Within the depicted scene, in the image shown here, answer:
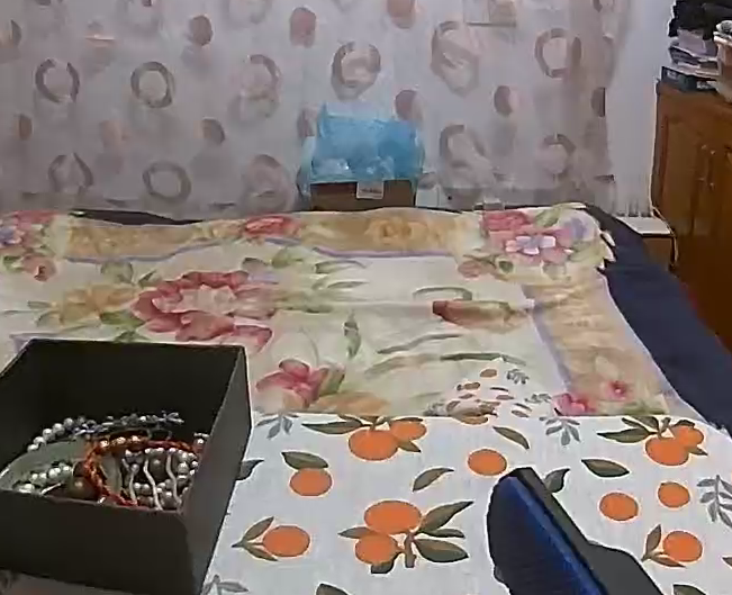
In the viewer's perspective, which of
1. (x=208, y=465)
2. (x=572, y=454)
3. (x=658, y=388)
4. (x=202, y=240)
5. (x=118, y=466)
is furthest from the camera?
(x=202, y=240)

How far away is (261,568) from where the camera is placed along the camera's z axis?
29.6 centimetres

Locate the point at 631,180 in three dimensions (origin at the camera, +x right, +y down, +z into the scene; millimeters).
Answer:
(910, -379, 2201)

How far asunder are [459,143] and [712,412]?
1.422 m

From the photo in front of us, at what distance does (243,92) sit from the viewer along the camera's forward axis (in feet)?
6.770

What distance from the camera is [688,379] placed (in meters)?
0.945

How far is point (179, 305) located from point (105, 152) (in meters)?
1.173

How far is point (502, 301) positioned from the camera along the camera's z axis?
1170 mm

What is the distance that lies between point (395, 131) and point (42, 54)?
3.794ft

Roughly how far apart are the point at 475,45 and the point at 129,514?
2.010 meters

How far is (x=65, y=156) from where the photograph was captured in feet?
6.896

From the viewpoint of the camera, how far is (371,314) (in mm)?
1137

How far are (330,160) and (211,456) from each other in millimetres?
1868

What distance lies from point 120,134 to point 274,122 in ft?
1.644

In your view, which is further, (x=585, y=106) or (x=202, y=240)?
(x=585, y=106)

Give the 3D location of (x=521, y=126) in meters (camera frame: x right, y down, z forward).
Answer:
(0.499, -0.521, 2.090)

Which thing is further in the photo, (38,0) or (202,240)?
(38,0)

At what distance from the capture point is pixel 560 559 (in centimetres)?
9.2

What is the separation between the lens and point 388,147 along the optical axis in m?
2.072

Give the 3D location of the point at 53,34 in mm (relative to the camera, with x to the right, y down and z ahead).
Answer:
(-964, -851, 1932)

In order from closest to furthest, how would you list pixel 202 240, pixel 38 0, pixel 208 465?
pixel 208 465
pixel 202 240
pixel 38 0

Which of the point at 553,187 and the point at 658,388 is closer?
the point at 658,388

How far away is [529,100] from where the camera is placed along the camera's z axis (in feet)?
6.761
